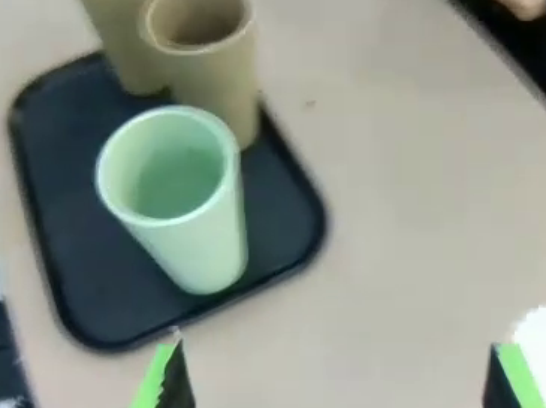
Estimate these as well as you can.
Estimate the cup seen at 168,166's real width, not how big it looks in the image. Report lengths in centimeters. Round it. about 9cm
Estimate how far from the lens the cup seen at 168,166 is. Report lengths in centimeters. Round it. about 39cm
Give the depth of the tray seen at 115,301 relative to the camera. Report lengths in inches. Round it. about 18in
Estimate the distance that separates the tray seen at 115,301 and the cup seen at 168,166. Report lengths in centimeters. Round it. about 14cm
